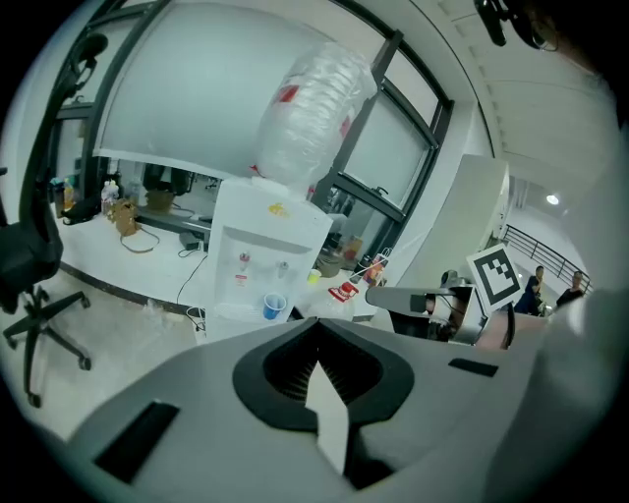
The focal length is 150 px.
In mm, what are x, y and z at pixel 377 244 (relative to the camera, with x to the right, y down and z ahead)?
(681, -62, 1555)

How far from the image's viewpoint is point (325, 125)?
31.3cm

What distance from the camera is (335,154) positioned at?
39.8 centimetres

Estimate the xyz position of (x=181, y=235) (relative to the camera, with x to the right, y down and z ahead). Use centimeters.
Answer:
(-78.9, -8.5, 69.4)

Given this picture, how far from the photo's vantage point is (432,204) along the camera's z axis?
3.682 feet

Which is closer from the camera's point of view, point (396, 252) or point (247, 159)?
point (247, 159)

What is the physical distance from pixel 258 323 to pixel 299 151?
0.56 m

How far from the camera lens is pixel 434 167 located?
44.25 inches

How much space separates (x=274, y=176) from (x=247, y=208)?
13.4 centimetres

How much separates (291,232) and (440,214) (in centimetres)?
135.2

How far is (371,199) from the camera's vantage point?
1.12 meters

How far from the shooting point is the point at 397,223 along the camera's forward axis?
139.3 cm

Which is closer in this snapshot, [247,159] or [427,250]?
[247,159]

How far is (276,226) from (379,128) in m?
1.20

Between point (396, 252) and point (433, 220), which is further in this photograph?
point (396, 252)

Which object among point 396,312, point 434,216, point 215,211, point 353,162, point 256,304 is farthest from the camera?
point 434,216

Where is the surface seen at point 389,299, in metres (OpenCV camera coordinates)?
(0.094, 0.063, 0.173)

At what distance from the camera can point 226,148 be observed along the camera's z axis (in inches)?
27.24

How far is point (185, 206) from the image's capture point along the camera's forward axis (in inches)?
37.15

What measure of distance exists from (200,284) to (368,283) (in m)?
1.25

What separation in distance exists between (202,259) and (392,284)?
1503 millimetres

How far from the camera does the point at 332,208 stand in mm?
1207

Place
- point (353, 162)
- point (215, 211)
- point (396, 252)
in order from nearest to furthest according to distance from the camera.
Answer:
point (215, 211) < point (353, 162) < point (396, 252)
